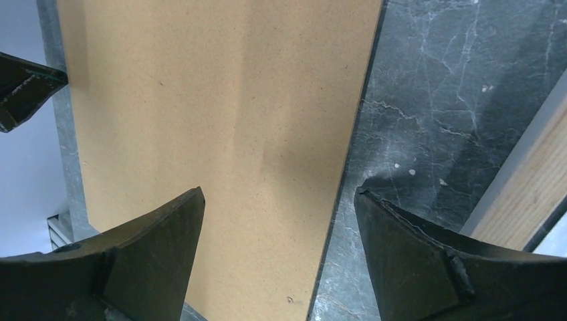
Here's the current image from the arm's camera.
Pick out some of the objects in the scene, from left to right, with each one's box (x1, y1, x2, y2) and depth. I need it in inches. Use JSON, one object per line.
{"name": "wooden block", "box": [58, 0, 381, 321], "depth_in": 6.9}
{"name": "wooden block", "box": [461, 74, 567, 250], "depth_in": 3.8}

